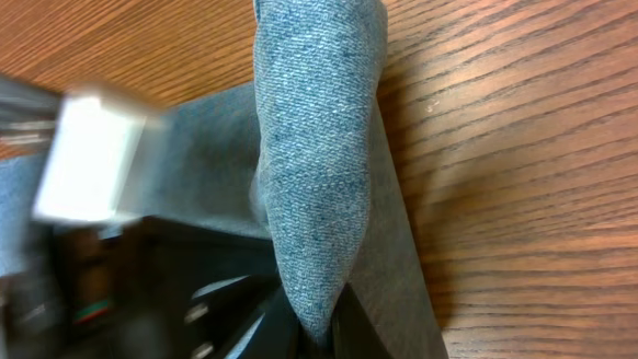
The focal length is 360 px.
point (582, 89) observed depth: 169 mm
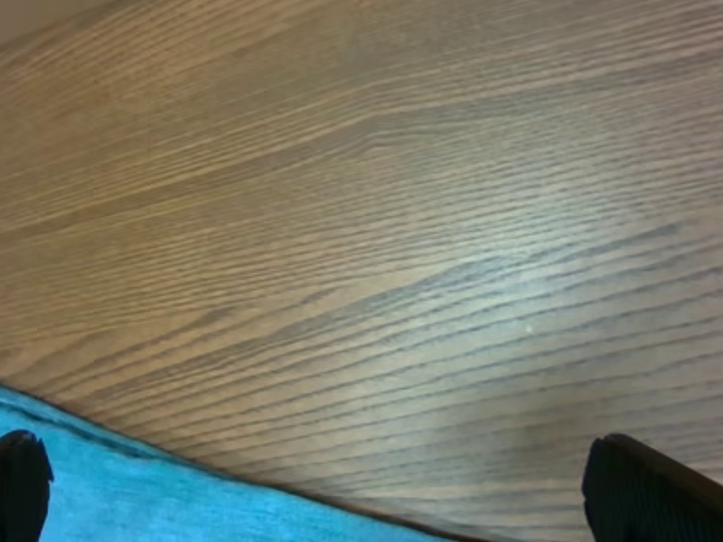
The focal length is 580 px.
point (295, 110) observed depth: 377 mm
